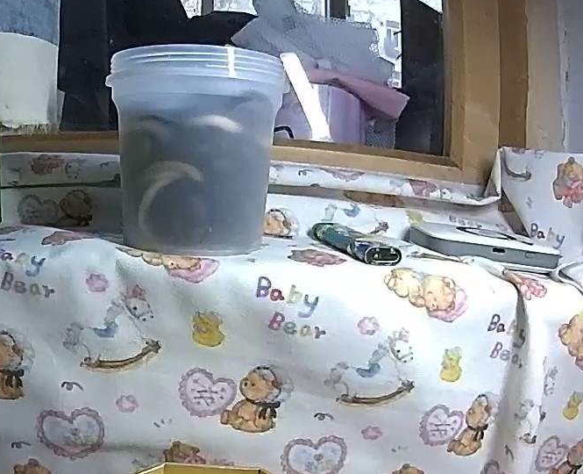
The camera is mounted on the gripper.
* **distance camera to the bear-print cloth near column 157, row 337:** 249 millimetres.
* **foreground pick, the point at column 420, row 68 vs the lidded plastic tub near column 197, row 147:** The lidded plastic tub near column 197, row 147.
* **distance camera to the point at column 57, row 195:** 334 millimetres.
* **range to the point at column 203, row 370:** 256 millimetres.
